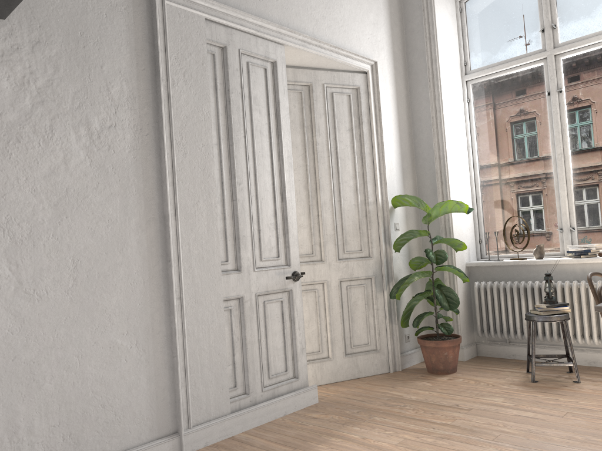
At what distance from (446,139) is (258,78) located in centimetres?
216

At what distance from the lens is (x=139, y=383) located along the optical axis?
300 centimetres

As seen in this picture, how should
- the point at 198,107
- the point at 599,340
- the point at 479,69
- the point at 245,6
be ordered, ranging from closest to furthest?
the point at 198,107 < the point at 245,6 < the point at 599,340 < the point at 479,69

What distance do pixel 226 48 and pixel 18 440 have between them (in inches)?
107

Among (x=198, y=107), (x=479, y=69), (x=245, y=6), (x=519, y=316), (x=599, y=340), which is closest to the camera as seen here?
(x=198, y=107)

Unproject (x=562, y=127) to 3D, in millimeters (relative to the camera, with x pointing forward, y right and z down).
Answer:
(4864, 2443, -961)

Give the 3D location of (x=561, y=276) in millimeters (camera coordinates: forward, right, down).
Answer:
(4695, 2348, 423)

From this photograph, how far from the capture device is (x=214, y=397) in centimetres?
337

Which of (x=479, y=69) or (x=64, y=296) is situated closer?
(x=64, y=296)

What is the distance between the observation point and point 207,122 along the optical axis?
3505 millimetres

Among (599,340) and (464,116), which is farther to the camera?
(464,116)

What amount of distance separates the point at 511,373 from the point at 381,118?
2554 millimetres

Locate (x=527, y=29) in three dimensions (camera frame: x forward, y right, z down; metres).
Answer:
(5.09, 2.21, -1.96)

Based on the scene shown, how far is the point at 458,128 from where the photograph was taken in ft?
17.6

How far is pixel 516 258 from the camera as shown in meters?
4.98

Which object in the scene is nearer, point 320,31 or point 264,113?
point 264,113

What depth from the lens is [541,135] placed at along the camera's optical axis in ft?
16.5

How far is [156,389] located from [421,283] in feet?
10.1

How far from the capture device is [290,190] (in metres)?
4.06

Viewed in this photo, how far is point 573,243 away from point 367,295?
196 cm

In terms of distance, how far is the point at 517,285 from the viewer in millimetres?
4816

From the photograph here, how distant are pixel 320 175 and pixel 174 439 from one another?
8.20 ft

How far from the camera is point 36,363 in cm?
261
